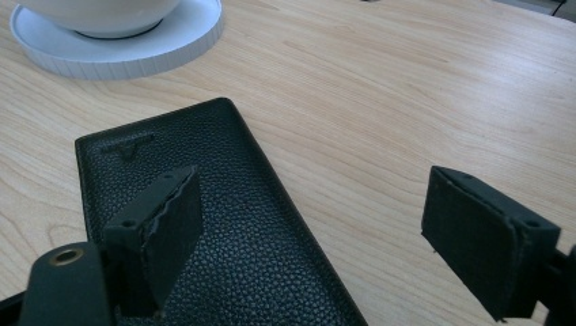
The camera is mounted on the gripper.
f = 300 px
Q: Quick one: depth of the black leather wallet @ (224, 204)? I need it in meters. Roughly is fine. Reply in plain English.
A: The black leather wallet @ (224, 204) sits 0.14 m from the camera.
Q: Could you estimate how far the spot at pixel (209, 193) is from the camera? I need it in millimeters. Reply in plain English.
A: The spot at pixel (209, 193) lies at roughly 148 mm from the camera.
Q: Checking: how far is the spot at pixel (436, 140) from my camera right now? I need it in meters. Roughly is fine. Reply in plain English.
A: The estimated depth of the spot at pixel (436, 140) from the camera is 0.21 m.
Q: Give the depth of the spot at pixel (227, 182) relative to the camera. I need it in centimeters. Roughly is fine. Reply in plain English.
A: Measured from the camera, the spot at pixel (227, 182) is 15 cm away.
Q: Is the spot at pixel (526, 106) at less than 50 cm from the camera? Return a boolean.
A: True
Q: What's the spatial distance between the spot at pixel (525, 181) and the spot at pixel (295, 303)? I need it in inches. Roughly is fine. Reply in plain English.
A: The distance separating the spot at pixel (525, 181) and the spot at pixel (295, 303) is roughly 7 in.
